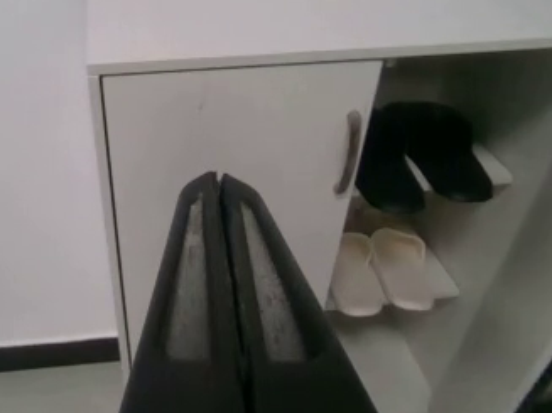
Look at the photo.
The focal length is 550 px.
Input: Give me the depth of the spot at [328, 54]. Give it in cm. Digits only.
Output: 43.0
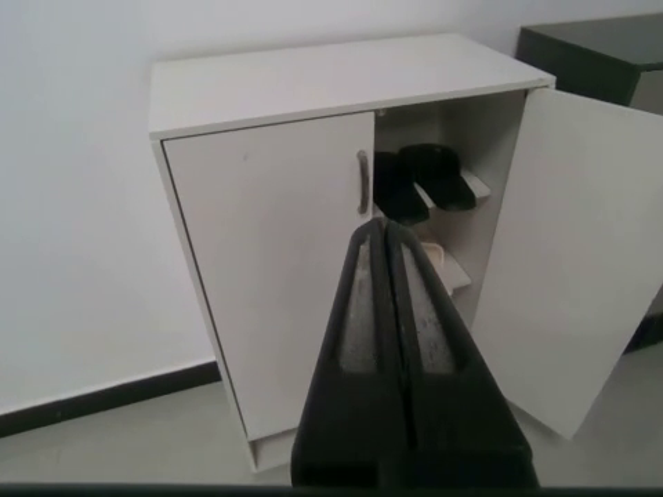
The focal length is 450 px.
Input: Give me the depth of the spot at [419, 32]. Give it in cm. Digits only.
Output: 70.3
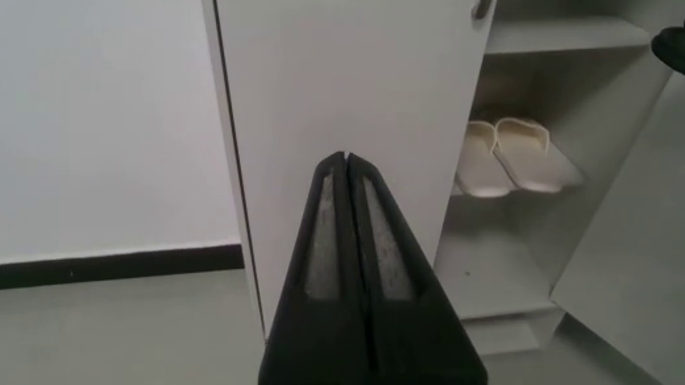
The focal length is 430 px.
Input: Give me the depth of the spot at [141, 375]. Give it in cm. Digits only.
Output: 68.7
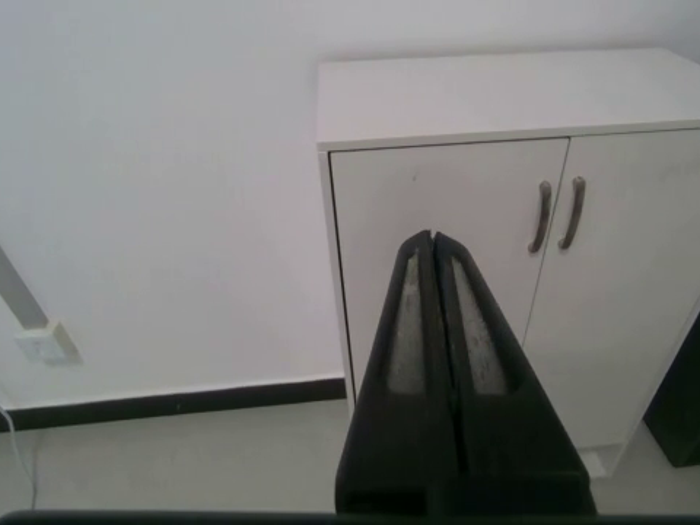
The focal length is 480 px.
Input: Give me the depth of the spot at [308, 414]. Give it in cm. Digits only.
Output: 100.3
